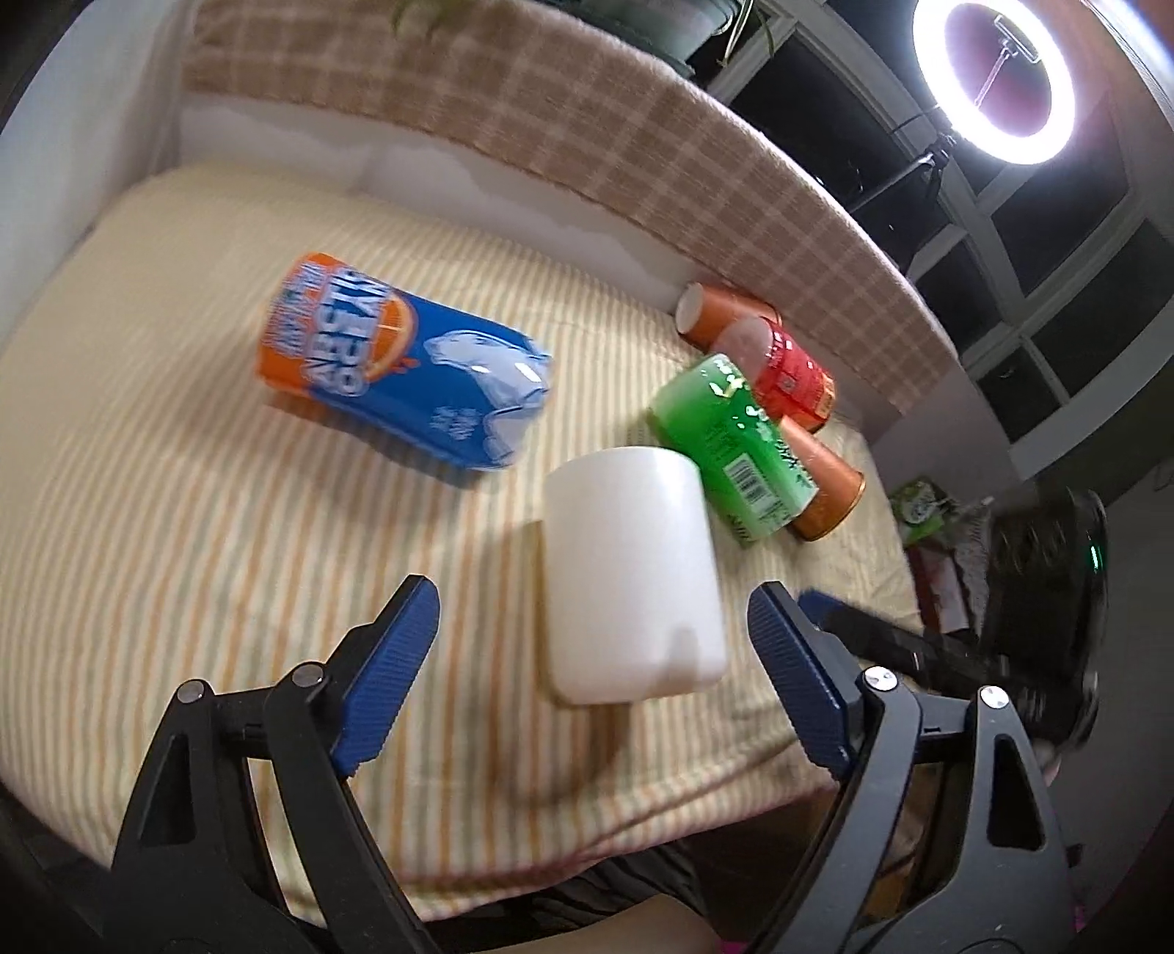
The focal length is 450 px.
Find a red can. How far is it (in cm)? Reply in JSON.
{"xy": [789, 370], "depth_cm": 32.0}
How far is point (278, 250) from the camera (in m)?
0.21
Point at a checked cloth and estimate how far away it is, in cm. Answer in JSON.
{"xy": [587, 132], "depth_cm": 27.5}
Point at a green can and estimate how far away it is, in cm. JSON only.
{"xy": [734, 448], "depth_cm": 27.1}
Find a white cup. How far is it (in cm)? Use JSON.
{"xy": [632, 573], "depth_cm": 15.5}
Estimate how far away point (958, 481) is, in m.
0.76
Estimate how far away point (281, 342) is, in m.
0.14
